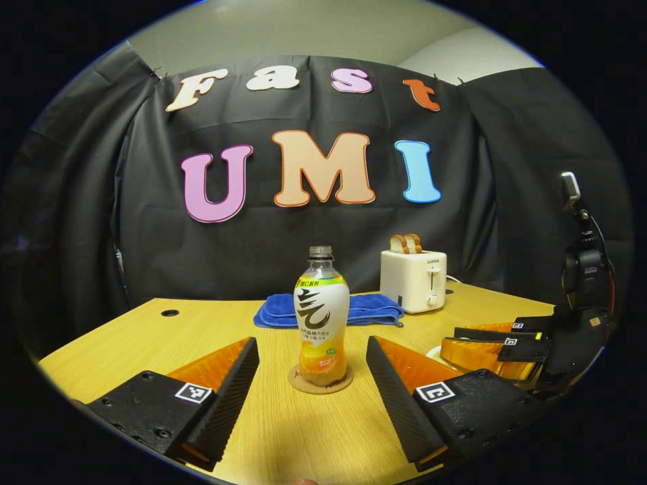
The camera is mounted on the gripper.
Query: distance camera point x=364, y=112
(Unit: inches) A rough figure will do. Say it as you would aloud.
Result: Twenty-nine inches.
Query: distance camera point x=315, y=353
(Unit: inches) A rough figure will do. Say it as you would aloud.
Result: Eight inches.
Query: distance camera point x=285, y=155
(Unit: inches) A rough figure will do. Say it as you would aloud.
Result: Twenty-six inches.
